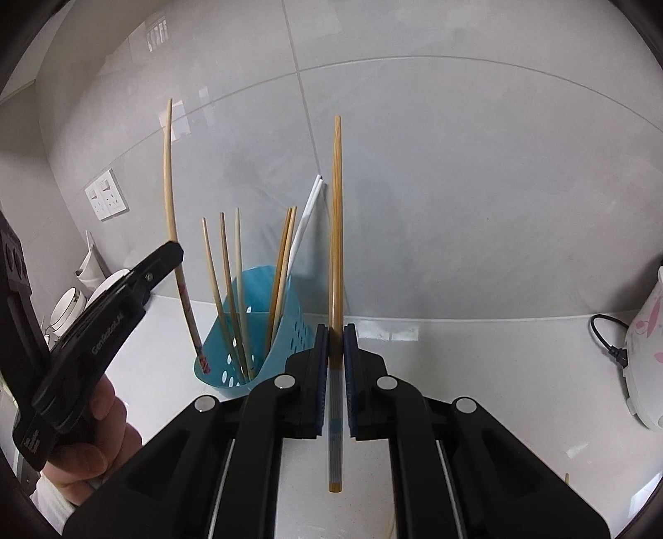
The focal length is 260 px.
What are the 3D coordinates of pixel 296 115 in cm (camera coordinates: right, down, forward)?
(-4.0, -15.0, 21.3)

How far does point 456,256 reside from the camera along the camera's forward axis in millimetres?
279

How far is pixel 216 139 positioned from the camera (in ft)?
0.798

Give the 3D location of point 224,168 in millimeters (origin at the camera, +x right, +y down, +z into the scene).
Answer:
(-135, -122, 268)

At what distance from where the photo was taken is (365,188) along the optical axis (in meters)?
0.252

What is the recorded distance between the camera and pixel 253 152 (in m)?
0.249

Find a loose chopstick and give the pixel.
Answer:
(566, 479)

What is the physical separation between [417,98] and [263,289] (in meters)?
0.283

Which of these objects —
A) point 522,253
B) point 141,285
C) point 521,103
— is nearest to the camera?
point 141,285

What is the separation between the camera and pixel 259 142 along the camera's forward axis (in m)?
0.240

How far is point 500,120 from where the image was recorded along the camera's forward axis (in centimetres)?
16.8

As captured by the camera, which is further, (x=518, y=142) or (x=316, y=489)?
(x=316, y=489)

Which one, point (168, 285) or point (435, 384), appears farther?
point (168, 285)

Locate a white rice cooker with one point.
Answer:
(647, 353)

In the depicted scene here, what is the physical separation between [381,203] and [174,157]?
27.7 centimetres

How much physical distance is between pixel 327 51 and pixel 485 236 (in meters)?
0.251

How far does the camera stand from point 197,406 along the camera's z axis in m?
0.063

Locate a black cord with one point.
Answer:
[613,351]

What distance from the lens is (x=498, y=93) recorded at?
0.152 meters

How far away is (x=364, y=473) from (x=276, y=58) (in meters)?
0.436
